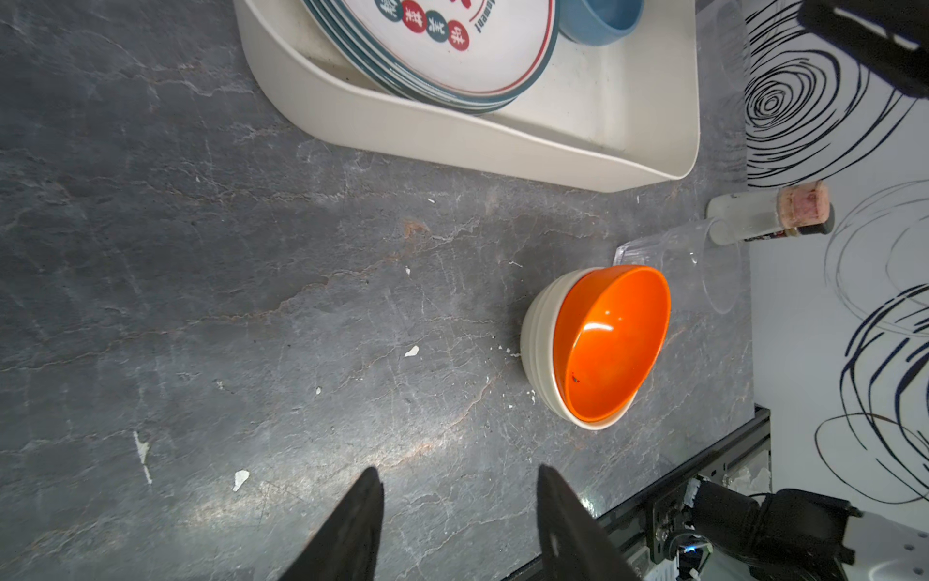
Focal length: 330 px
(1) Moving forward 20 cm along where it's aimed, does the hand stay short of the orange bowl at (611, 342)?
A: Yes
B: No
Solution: B
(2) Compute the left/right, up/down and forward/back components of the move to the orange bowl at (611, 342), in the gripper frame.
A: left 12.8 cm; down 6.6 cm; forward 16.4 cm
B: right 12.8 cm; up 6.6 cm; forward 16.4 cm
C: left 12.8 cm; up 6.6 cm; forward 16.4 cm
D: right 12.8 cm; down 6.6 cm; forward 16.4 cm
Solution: D
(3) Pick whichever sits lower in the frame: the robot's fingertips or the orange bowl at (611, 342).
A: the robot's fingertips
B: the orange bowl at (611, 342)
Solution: A
